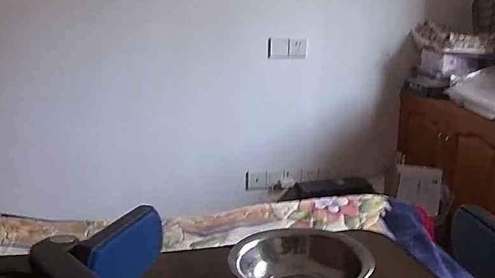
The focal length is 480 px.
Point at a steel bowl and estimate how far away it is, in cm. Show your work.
Pixel: (297, 264)
Edges: (228, 264), (374, 264)
Size in the image = 374 - 228 = 146 px
Actual size ~ 12.7 cm
Depth = focal length * actual size / size in the image = 480 * 12.7 / 146 = 41.8 cm
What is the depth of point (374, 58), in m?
2.04
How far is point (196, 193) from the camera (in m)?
1.87
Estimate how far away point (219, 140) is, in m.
1.87
